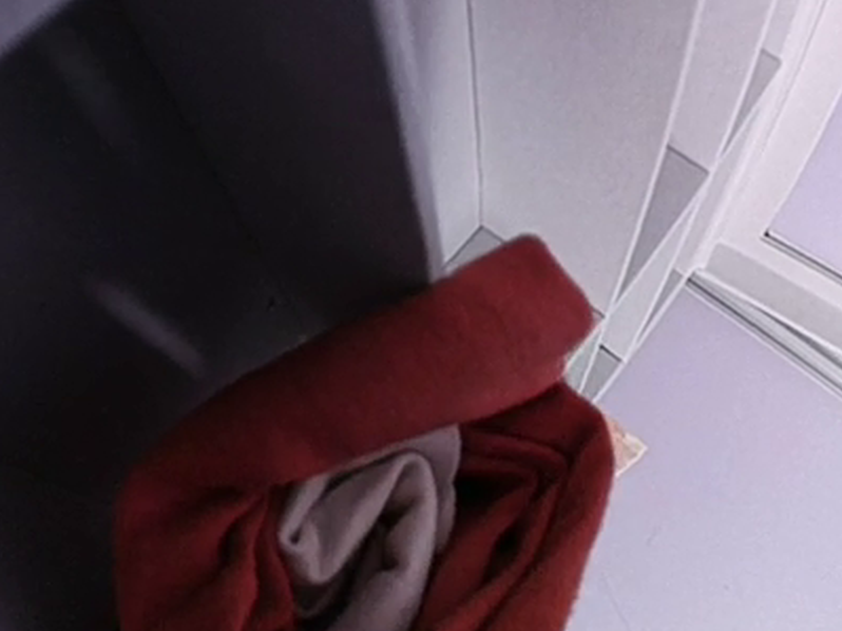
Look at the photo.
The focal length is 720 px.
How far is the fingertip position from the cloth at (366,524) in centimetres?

3.0 centimeters

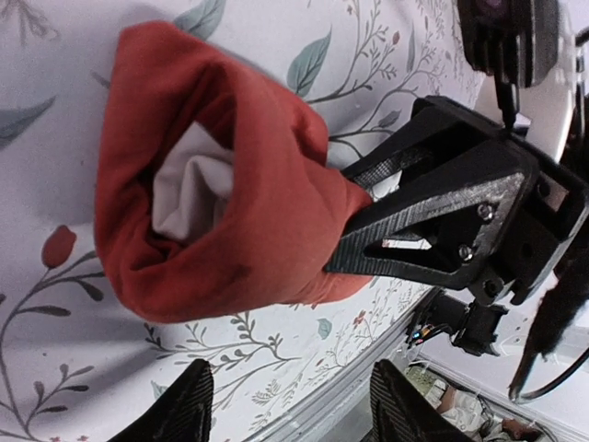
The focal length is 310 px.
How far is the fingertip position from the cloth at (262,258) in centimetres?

6.3 centimeters

